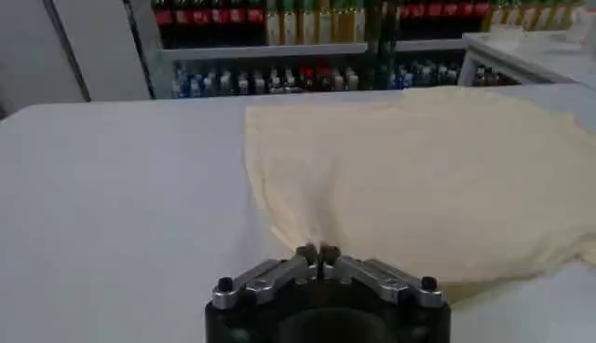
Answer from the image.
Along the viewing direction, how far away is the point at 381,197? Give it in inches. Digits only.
13.8
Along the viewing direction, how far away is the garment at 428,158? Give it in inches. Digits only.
16.7
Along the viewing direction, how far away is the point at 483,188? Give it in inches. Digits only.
14.0
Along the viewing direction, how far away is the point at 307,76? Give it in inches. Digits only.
53.6
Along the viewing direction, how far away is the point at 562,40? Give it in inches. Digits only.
42.1
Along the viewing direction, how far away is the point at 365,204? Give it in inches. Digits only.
13.4
